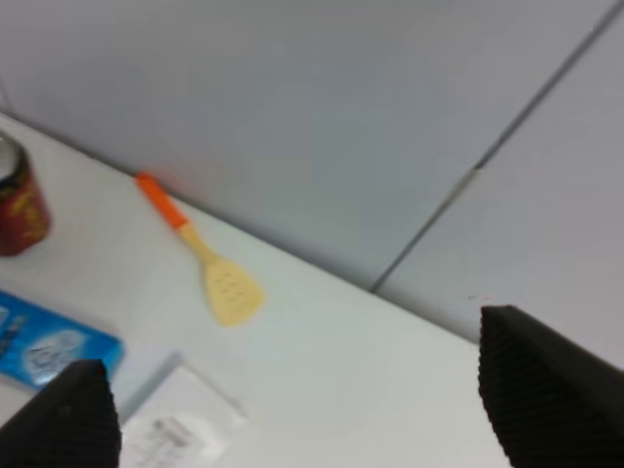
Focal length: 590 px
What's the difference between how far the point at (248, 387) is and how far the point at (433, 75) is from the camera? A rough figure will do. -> 6 inches, approximately.
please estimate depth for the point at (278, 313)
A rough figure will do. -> It's roughly 20 inches from the lens.
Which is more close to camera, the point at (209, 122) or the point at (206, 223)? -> That's the point at (209, 122).
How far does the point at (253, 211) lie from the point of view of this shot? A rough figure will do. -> Roughly 22 inches from the viewpoint.
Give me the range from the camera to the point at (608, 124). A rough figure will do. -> Around 12 inches.
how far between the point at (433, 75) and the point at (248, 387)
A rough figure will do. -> They're about 11 inches apart.
